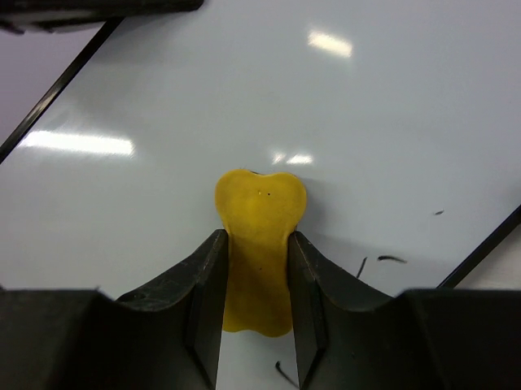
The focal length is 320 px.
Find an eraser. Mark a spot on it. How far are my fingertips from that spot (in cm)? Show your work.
Where the fingertips would meet: at (252, 234), depth: about 14.9 cm
Eraser: at (259, 203), depth: about 13.4 cm
Ahead = object depth - fingertip depth = 13.4 - 14.9 = -1.5 cm
Right of the fingertips: about 0.3 cm
Down from the fingertips: about -1.5 cm
Straight-line distance = sqrt(ahead^2 + right^2 + down^2) = sqrt((-1.5)^2 + 0.3^2 + (-1.5)^2) = 2.1 cm
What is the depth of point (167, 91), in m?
0.17
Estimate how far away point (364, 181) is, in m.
0.15
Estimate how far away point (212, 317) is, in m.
0.08
